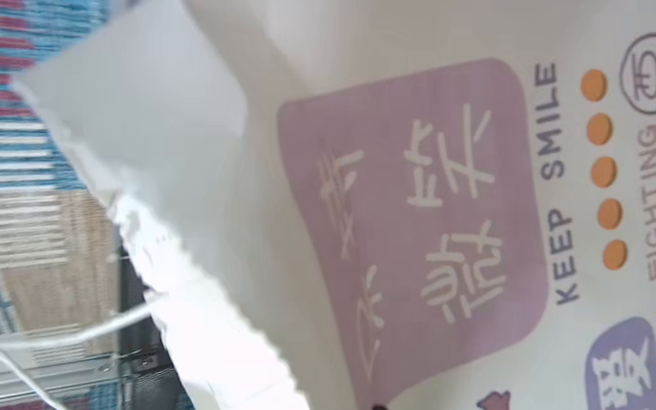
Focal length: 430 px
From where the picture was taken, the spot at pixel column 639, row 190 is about 13.6 centimetres away.
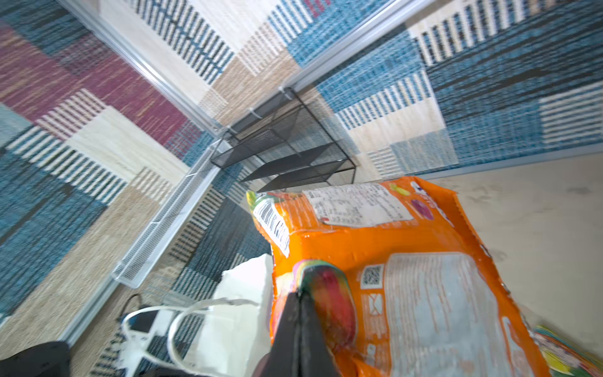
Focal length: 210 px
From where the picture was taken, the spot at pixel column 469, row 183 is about 47.7 centimetres away.
